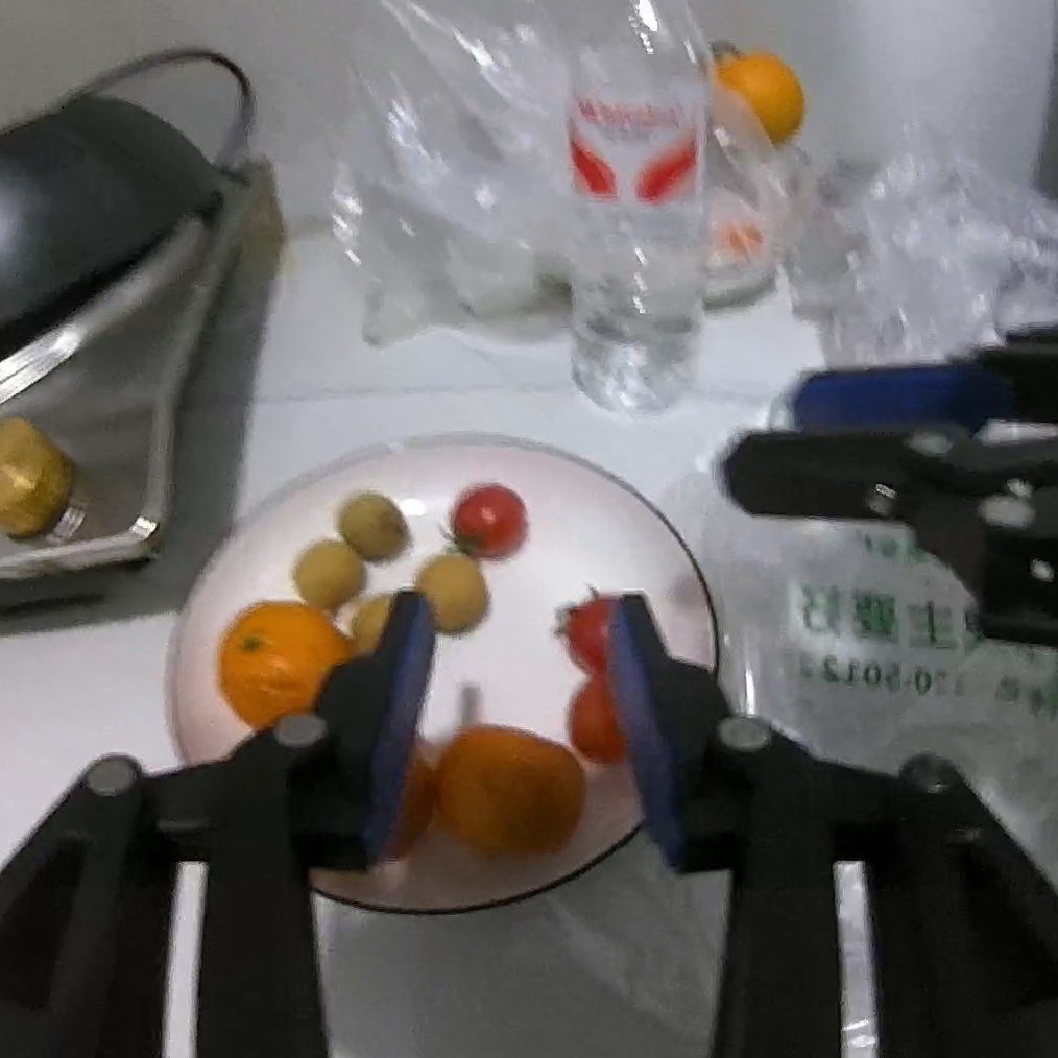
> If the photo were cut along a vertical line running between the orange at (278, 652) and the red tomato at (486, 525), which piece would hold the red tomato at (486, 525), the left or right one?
right
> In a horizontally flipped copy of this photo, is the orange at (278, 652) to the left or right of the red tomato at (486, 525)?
right
